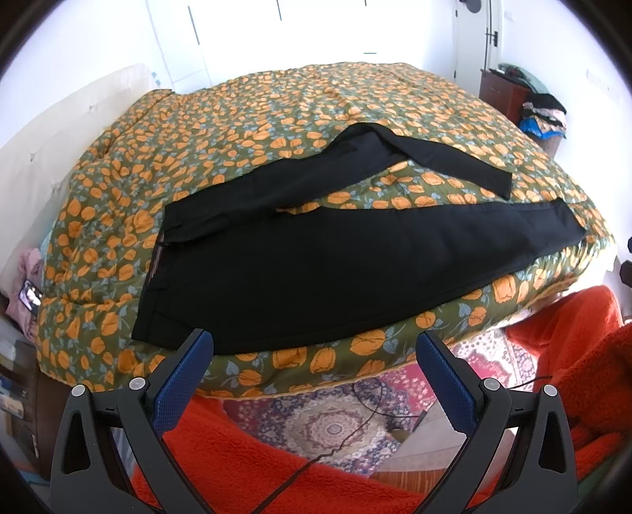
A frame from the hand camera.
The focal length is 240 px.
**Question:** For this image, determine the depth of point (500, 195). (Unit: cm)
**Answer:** 38.7 centimetres

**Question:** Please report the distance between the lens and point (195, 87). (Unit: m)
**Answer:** 1.763 metres

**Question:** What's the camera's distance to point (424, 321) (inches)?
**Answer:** 10.7 inches

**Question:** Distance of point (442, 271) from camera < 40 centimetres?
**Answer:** Yes

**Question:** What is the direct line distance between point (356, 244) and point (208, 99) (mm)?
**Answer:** 1348 millimetres

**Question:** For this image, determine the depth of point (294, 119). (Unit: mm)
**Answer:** 691 millimetres

